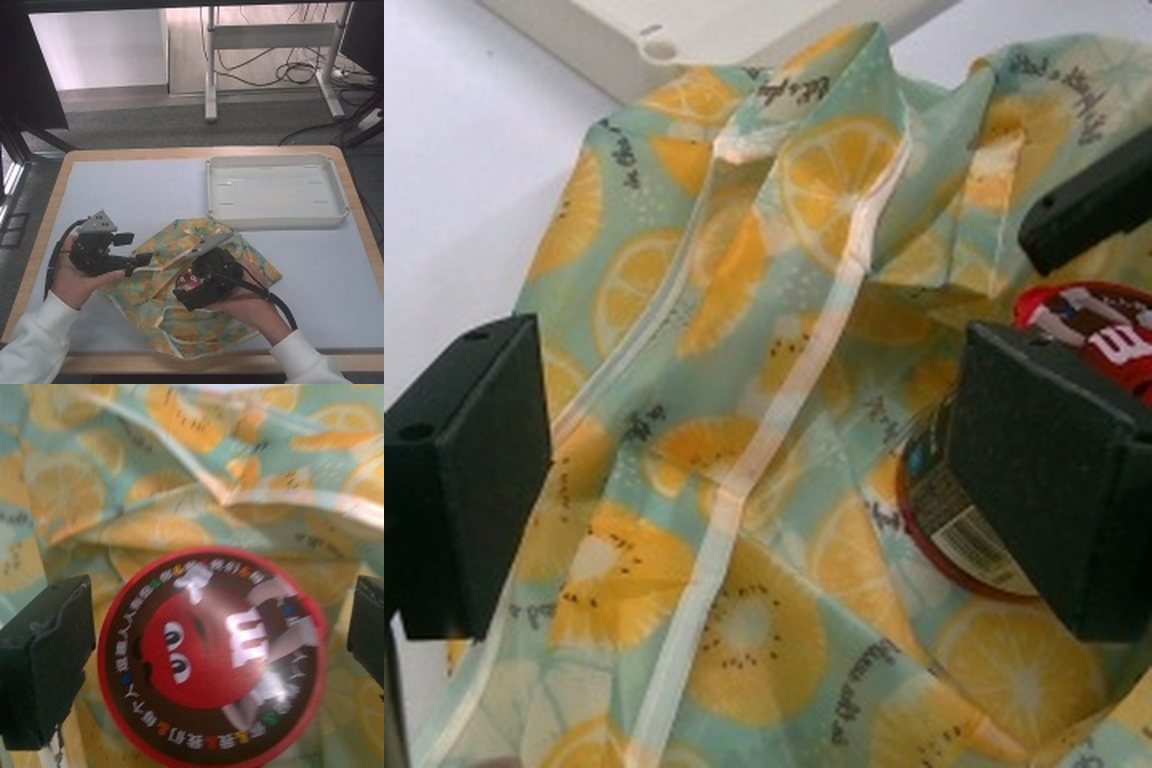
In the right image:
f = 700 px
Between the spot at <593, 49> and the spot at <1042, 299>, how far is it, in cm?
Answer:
20.7 centimetres
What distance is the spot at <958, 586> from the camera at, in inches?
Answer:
8.4 inches
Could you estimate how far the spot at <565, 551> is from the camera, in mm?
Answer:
167 millimetres
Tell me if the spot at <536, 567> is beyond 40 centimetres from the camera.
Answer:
nope
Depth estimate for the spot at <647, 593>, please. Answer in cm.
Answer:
14.9 centimetres
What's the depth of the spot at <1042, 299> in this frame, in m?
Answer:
0.182 metres
